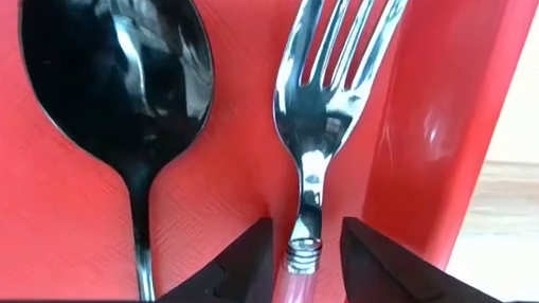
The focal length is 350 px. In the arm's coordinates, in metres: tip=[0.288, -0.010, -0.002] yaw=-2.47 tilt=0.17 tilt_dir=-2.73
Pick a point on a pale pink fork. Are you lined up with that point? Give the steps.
Pale pink fork: pixel (302, 194)
Spot straight below the gripper: (307, 233)
Gap right in the image: about -0.003 m
Gap up in the image: about 0.014 m
Image right, in the arm's axes = (cos(yaw), sin(yaw)) = (cos(-2.47), sin(-2.47)) = (-0.783, -0.622)
Image up, in the arm's axes = (-sin(yaw), cos(yaw)) = (0.622, -0.783)
Move = gap right * image right + gap up * image up = -0.003 * (-0.783, -0.622) + 0.014 * (0.622, -0.783) = (0.011, -0.009) m
Goal = tip + move = (0.288, -0.010) + (0.011, -0.009) = (0.299, -0.019) m
Distance to move = sqrt(0.011^2 + (-0.009)^2) = 0.014 m
Lined up (within 0.02 m)? 0.014 < 0.02, so yes
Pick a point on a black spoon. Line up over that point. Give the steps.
Black spoon: pixel (119, 77)
Spot straight below the gripper: (307, 233)
Gap right in the image: about -0.048 m
Gap up in the image: about 0.049 m
Image right, in the arm's axes = (cos(yaw), sin(yaw)) = (cos(-2.47), sin(-2.47)) = (-0.783, -0.622)
Image up, in the arm's axes = (-sin(yaw), cos(yaw)) = (0.622, -0.783)
Move = gap right * image right + gap up * image up = -0.048 * (-0.783, -0.622) + 0.049 * (0.622, -0.783) = (0.068, -0.009) m
Goal = tip + move = (0.288, -0.010) + (0.068, -0.009) = (0.356, -0.019) m
Distance to move = sqrt(0.068^2 + (-0.009)^2) = 0.069 m
Lined up before the move (within 0.02 m)? 0.069 >= 0.02, so no
